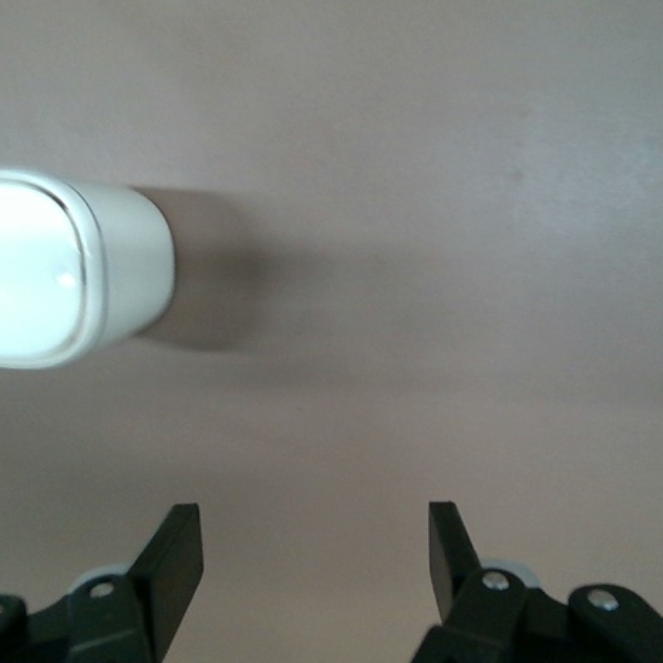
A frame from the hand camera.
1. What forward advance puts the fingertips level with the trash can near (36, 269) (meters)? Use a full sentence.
The forward offset of the trash can near (36, 269) from the gripper's fingertips along the tool axis is 0.202 meters.
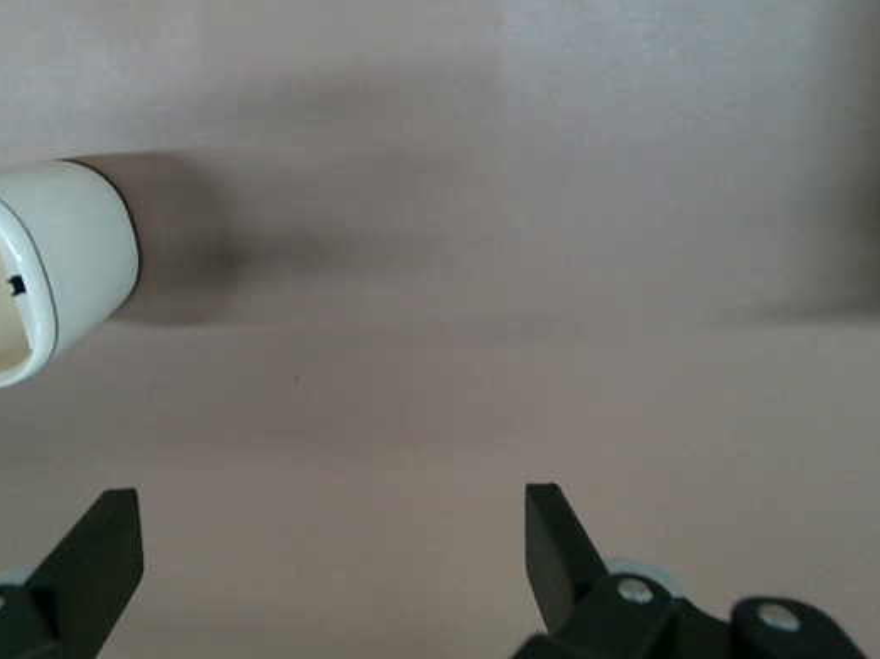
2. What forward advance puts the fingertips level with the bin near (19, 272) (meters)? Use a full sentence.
The forward offset of the bin near (19, 272) from the gripper's fingertips along the tool axis is 0.229 meters.
